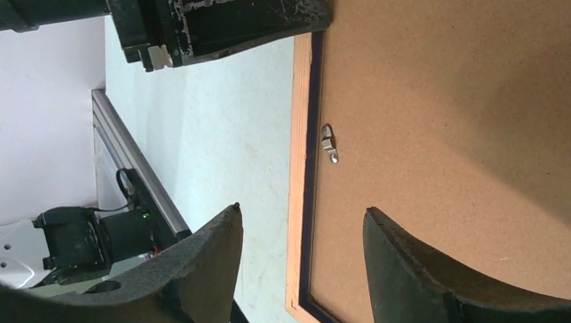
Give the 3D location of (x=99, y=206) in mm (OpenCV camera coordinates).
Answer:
(-398, 97, 829)

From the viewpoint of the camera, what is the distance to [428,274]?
8.0 cm

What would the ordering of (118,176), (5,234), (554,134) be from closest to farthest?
(554,134) → (5,234) → (118,176)

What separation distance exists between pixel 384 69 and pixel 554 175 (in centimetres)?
9.0

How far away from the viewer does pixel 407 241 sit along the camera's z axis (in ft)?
0.33

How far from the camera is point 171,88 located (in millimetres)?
417

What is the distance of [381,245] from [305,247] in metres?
0.16

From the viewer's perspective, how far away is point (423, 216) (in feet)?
0.62

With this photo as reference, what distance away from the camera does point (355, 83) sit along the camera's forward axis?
20.6cm

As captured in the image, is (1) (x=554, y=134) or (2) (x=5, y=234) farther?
(2) (x=5, y=234)

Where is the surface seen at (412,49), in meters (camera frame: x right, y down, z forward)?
(0.060, -0.053, 0.177)

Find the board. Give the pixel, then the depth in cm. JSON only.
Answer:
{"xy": [501, 118], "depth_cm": 15.2}

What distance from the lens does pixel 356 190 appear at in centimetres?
21.9

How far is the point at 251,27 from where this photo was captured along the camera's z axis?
7.56 inches

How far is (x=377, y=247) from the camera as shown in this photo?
11.7 cm

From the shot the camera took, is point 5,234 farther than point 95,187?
No

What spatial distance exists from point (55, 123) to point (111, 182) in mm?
145

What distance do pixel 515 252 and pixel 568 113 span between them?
0.06m
